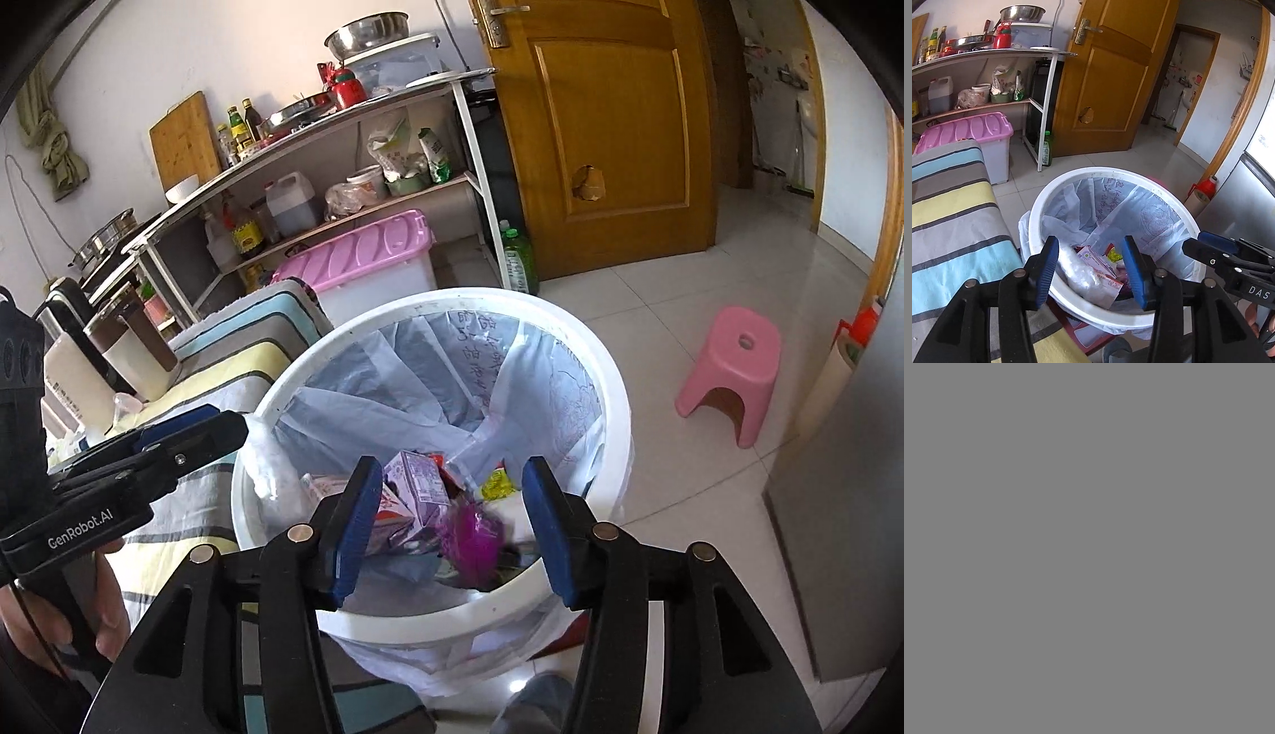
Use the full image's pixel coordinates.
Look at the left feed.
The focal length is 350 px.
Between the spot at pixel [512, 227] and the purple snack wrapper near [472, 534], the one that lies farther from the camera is the spot at pixel [512, 227].
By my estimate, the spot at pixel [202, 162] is 86.4 cm from the camera.
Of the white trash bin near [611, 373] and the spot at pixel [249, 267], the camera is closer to the white trash bin near [611, 373].
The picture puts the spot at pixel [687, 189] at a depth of 88.8 cm.
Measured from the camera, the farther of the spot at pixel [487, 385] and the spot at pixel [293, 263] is the spot at pixel [293, 263].
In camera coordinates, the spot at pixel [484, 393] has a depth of 31.9 cm.
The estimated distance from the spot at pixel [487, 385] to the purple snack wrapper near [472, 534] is 13.6 cm.
